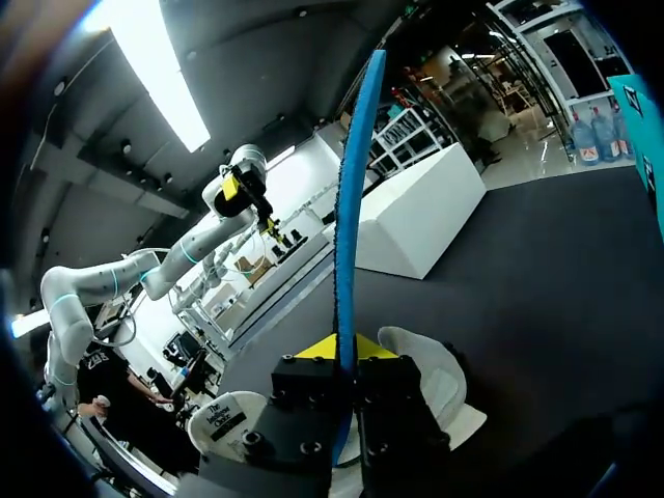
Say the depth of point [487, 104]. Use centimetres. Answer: 336.4 cm, roughly.
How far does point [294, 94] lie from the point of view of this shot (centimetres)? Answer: About 361.6 cm from the camera.
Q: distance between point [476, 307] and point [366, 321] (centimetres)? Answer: They're about 20.8 cm apart.
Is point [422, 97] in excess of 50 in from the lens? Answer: Yep.
